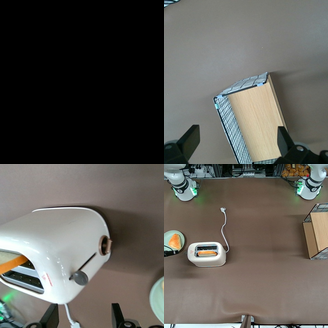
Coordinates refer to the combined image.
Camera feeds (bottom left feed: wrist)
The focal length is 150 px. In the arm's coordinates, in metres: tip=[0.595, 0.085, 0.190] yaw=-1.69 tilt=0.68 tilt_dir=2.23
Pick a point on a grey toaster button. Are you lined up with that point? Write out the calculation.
Grey toaster button: at (80, 277)
Spot straight below the gripper: (140, 232)
Error right in the picture ≈ -0.040 m
Error up in the picture ≈ -0.015 m
Picture right, in the arm's axes = (cos(yaw), sin(yaw)) = (cos(-1.69), sin(-1.69)) = (-0.119, -0.993)
Picture up, in the arm's axes = (-sin(yaw), cos(yaw)) = (0.993, -0.119)
Move = error right · picture right + error up · picture up = -0.040 · (-0.119, -0.993) + (-0.015) · (0.993, -0.119) = (-0.010, 0.042) m
Target = tip + move = (0.595, 0.085) + (-0.010, 0.042) = (0.585, 0.127) m
Distance to move = √((-0.010)² + 0.042²) = 0.043 m
Lined up (within 0.02 m)? 0.043 ≥ 0.02, so no
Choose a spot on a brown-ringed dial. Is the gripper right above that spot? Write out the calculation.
Brown-ringed dial: at (105, 245)
Spot straight below the gripper: (140, 232)
Error right in the picture ≈ -0.050 m
Error up in the picture ≈ -0.017 m
Picture right, in the arm's axes = (cos(yaw), sin(yaw)) = (cos(-1.69), sin(-1.69)) = (-0.119, -0.993)
Picture up, in the arm's axes = (-sin(yaw), cos(yaw)) = (0.993, -0.119)
Move = error right · picture right + error up · picture up = -0.050 · (-0.119, -0.993) + (-0.017) · (0.993, -0.119) = (-0.011, 0.052) m
Target = tip + move = (0.595, 0.085) + (-0.011, 0.052) = (0.584, 0.137) m
Distance to move = √((-0.011)² + 0.052²) = 0.053 m
Lined up (within 0.02 m)? 0.053 ≥ 0.02, so no
